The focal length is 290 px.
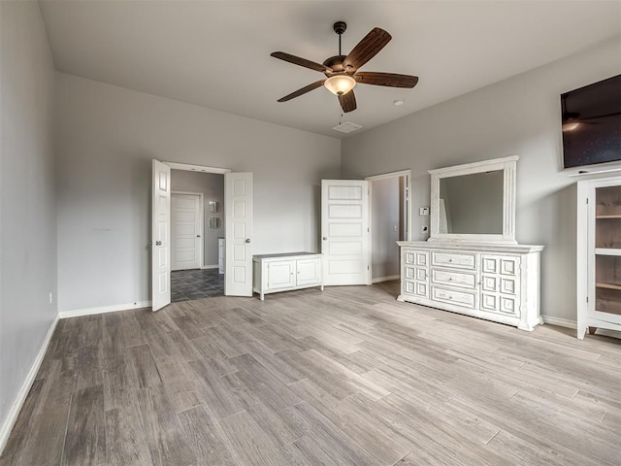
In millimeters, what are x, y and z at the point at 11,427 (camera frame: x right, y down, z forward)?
(-1758, 1143, 1685)

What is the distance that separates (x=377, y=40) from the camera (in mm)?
2148

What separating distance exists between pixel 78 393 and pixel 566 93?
5.48 metres

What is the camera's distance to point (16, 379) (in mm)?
1879

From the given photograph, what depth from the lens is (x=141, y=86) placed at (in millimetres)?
4121

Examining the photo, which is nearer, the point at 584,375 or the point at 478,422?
the point at 478,422

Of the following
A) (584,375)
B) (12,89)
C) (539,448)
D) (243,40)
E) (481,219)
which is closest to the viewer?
(539,448)

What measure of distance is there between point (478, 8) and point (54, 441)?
4.45 m

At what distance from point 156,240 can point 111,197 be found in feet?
2.99

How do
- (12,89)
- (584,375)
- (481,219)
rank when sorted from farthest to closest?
(481,219) > (584,375) > (12,89)

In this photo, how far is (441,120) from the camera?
14.9 ft

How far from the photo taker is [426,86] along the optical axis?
401 centimetres

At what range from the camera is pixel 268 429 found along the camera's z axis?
1.70 meters

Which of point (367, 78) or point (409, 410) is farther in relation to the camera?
point (367, 78)

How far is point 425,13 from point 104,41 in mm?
3293

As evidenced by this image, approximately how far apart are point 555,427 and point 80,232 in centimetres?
518

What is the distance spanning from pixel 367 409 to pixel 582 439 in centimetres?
119

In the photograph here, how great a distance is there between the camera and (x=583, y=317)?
298 cm

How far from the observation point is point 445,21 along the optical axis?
275cm

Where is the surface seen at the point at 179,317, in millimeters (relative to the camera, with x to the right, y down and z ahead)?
(-1729, 1116, 3771)

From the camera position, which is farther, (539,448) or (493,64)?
(493,64)

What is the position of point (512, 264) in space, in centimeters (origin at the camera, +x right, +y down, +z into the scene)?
(238, 37, 338)

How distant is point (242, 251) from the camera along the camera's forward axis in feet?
16.1
